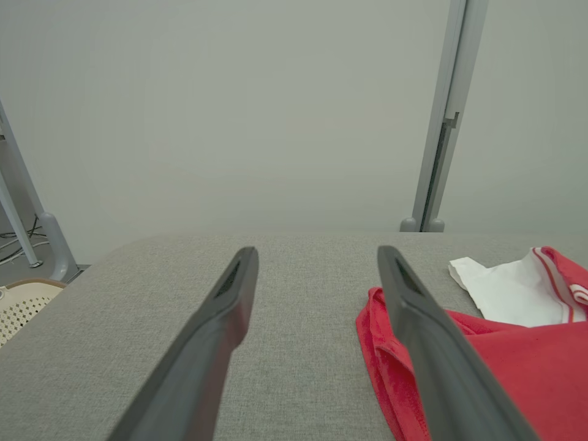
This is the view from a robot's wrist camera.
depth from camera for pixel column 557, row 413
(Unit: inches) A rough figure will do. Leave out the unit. 6
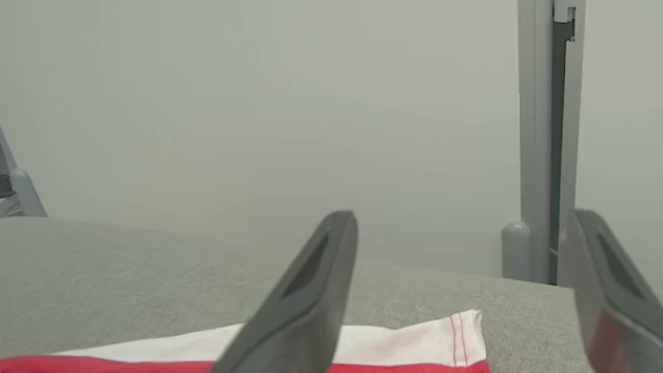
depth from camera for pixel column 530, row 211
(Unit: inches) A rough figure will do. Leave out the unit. 25
